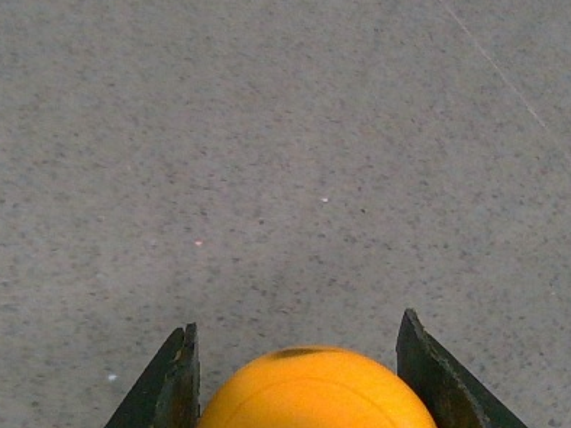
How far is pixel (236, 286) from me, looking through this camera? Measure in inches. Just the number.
11
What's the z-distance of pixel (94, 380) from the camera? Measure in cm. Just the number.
23
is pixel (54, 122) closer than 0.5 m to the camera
yes
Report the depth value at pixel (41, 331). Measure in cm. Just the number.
24
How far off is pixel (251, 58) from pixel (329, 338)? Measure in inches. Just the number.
7
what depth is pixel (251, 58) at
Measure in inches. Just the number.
14
